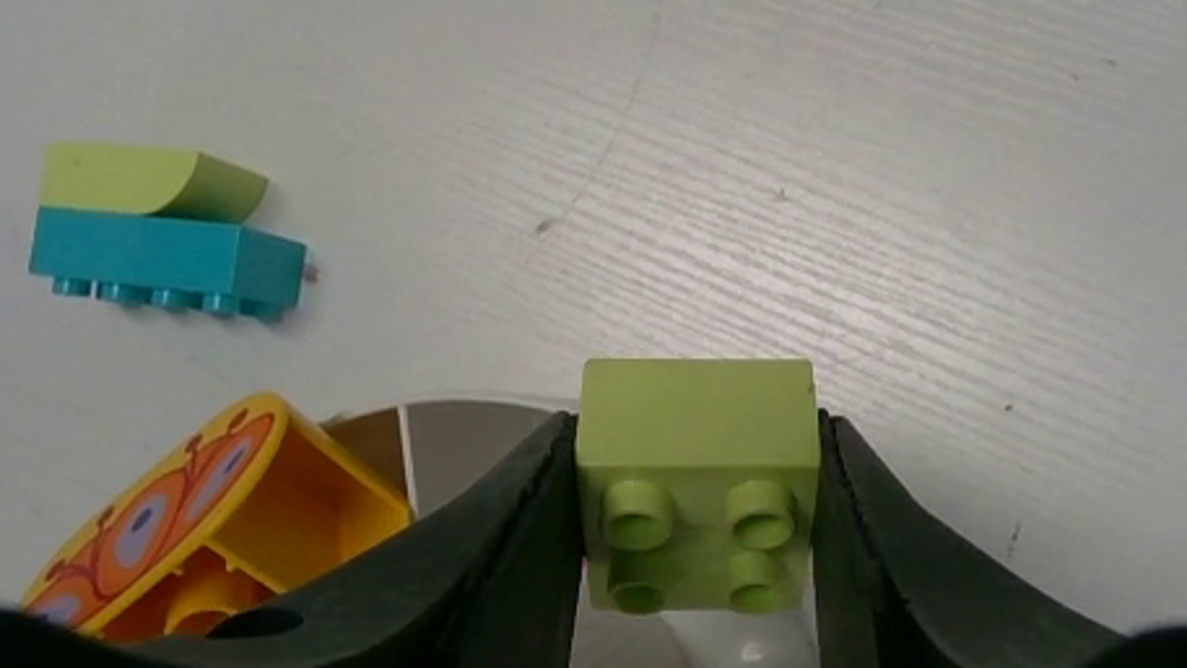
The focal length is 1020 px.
Prompt: In the displayed image, does the green brick at (697,448) lie down or up relative to the yellow-green brick at (131,180)?
Response: down

Prompt: hey, in this photo is the yellow-green brick at (131,180) on the left or right side of the green brick at (697,448)?
Response: left

Prompt: If a person carried the green brick at (697,448) to the yellow-green brick at (131,180), would they be moving it farther from the camera or closer to the camera?
Response: farther

Prompt: Is the yellow-green brick at (131,180) narrow enough to fit between gripper fingers opened all the way to 0.3 in? Yes or no?
Response: no

